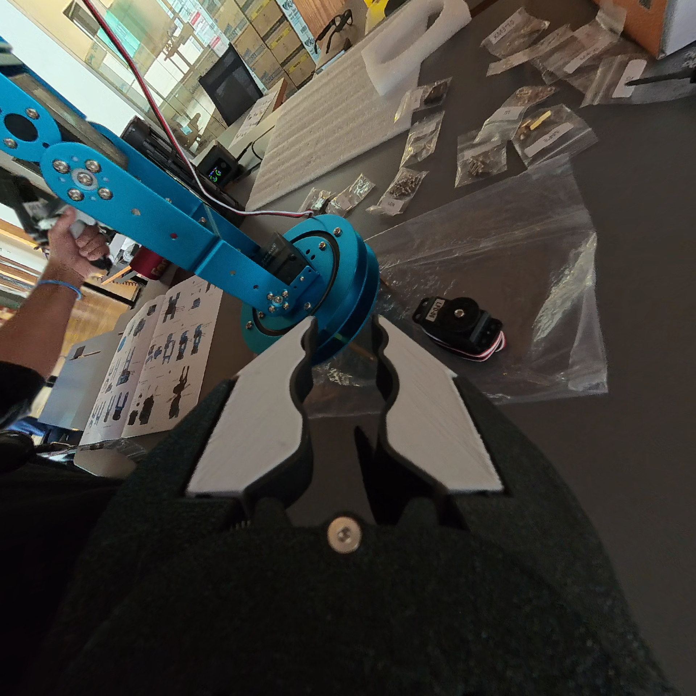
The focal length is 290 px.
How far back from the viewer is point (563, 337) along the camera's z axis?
172mm

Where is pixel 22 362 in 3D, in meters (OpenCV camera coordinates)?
(-0.554, 0.024, 0.497)

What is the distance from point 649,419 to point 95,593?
0.683 feet

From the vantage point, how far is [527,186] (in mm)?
219

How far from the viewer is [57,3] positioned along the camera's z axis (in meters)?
3.236

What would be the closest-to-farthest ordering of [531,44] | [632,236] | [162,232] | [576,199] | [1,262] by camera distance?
[162,232] → [632,236] → [576,199] → [531,44] → [1,262]

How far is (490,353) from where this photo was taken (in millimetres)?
182

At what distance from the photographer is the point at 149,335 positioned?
0.558 meters

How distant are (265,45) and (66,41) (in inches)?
98.35

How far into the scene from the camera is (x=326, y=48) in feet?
4.166

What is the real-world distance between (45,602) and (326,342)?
1.073 ft

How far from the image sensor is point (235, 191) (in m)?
0.590

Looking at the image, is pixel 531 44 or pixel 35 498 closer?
pixel 531 44

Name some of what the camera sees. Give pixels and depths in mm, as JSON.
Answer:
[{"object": "manual", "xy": [150, 361], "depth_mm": 515}, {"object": "counter", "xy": [621, 471], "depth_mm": 140}, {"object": "foam sheet", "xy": [331, 124], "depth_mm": 437}, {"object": "bag", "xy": [520, 286], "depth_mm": 198}, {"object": "shiny metal screw", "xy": [343, 534], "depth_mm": 53}, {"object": "servo", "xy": [457, 320], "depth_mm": 166}]

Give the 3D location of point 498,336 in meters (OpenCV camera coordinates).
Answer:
(0.091, -0.007, 0.177)

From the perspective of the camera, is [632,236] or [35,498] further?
[35,498]

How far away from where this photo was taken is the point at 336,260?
20.0cm

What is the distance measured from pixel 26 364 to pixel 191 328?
30.9 cm
